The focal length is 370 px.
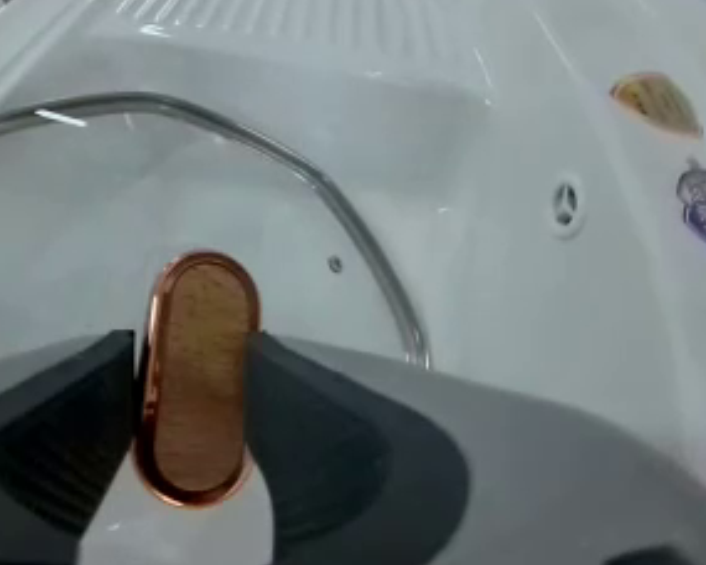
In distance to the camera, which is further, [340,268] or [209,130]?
[340,268]

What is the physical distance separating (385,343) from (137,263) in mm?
179

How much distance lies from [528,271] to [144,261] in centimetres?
23.8

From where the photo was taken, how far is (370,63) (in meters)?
0.226

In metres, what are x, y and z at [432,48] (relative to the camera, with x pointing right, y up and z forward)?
(0.067, 0.154, 0.239)

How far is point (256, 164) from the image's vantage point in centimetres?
25.5

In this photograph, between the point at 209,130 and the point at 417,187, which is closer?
the point at 209,130

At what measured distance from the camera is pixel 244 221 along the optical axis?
0.265 meters

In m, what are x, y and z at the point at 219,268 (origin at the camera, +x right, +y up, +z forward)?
(-0.044, 0.003, 0.124)

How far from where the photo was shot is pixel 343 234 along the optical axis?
26.6cm

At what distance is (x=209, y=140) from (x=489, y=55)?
0.200 metres

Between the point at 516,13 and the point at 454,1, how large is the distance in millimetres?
75

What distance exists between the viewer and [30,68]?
13.6 cm

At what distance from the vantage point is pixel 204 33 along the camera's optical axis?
7.92 inches

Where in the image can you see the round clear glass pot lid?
(137,182)

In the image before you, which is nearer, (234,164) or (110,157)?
(110,157)

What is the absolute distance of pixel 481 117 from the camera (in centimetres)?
23.3

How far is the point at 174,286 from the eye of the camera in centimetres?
11.5
